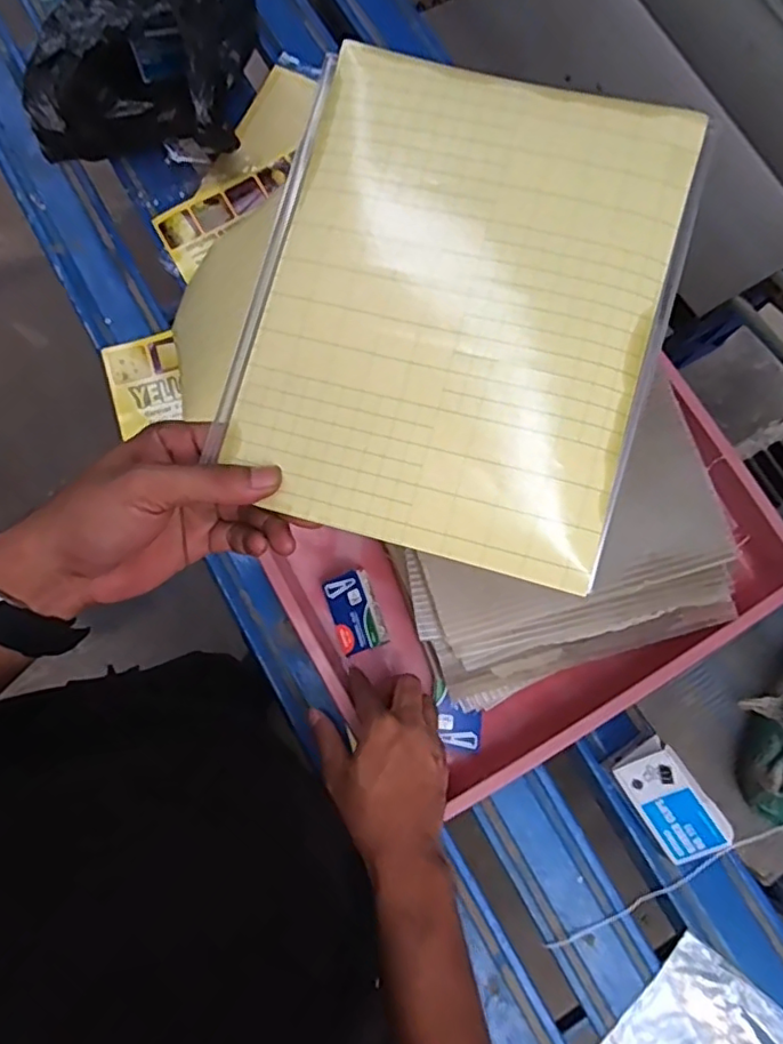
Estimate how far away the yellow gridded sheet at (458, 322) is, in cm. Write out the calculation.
Edges: (517, 82), (388, 544)
Real size ≈ 24.5 cm
Size in pixels = √((517 − 388)² + (544 − 82)²) = 480 px
Focal length ≈ 640 px
Depth = focal length × real size / size in pixels = 640 × 24.5 / 480 = 32.7 cm
